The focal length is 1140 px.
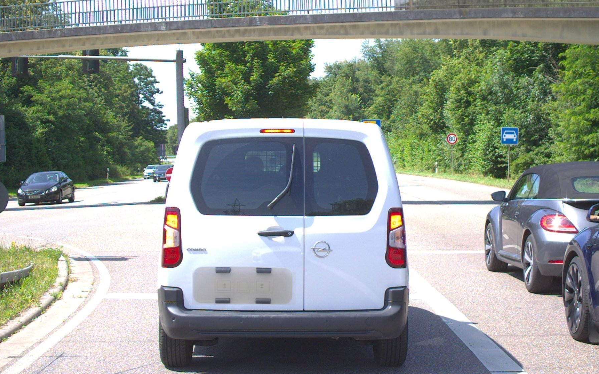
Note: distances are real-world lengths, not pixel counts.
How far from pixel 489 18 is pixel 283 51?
14477 mm

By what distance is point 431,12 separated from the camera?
36.7 metres

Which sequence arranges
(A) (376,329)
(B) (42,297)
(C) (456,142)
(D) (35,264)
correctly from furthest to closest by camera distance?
(C) (456,142), (D) (35,264), (B) (42,297), (A) (376,329)

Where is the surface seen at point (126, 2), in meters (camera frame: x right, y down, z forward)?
(-6.06, -6.43, 40.01)

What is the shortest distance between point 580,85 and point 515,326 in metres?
39.8

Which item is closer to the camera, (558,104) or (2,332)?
(2,332)

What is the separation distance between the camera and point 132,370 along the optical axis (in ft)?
27.0

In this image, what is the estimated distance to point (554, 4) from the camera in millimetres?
42590

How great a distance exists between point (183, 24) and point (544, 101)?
24.2m

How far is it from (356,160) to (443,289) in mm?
6014

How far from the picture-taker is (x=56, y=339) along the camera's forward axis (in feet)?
31.5

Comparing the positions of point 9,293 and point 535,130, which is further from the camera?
point 535,130

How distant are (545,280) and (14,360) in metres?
6.33

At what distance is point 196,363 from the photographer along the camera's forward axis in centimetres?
813

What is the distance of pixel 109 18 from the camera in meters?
40.5

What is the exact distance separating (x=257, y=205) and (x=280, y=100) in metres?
40.2

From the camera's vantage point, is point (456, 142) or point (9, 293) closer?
point (9, 293)

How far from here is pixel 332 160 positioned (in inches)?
308

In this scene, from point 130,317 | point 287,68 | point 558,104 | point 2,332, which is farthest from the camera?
point 558,104

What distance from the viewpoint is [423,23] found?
3780 centimetres

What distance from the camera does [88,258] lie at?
57.7 ft

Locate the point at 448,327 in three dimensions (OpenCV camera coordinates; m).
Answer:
(1.36, 1.28, 10.43)

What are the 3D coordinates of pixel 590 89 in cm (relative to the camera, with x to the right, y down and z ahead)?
(1250, -418, 4900)
